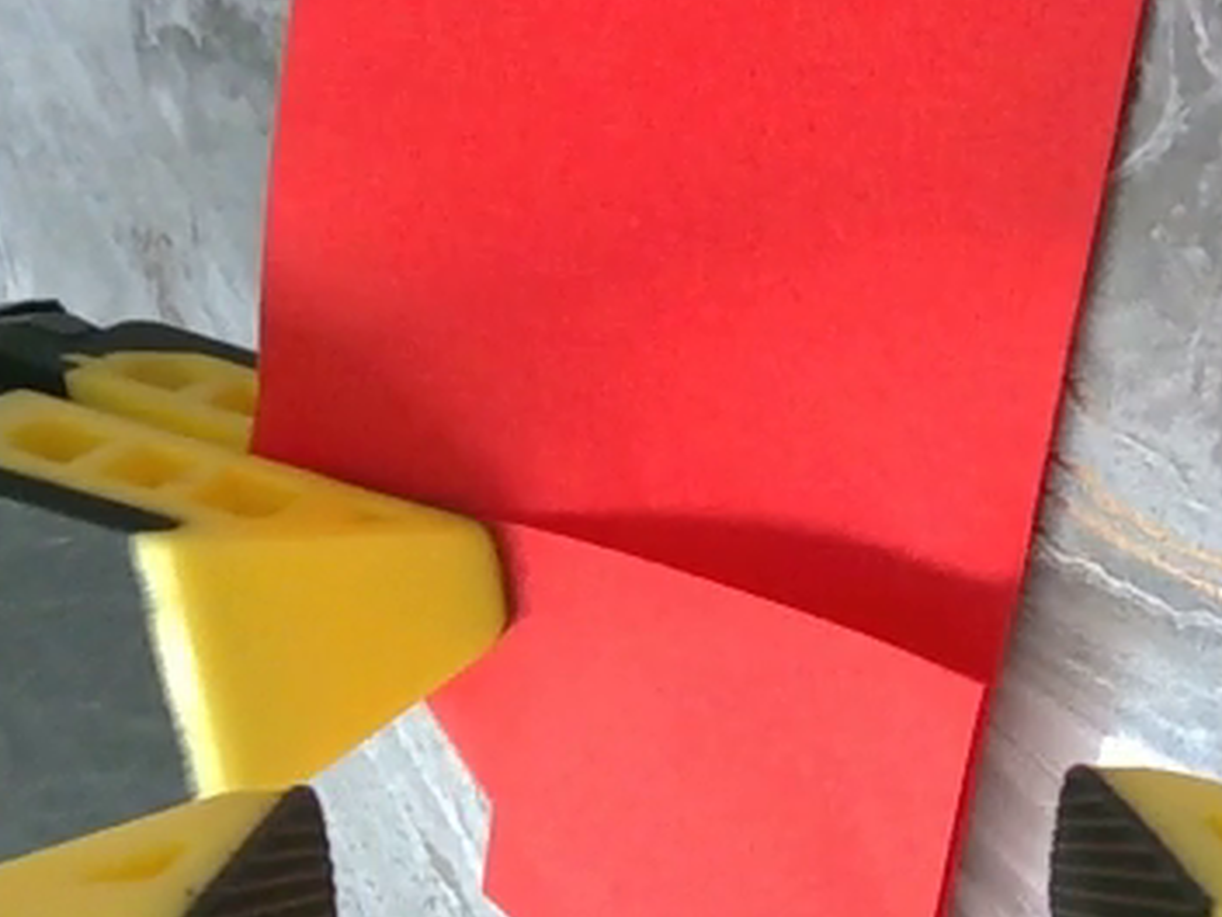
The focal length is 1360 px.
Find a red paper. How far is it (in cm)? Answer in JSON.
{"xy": [720, 5], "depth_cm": 15.6}
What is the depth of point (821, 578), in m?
0.158
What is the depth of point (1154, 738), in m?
0.140
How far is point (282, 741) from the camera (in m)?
0.145
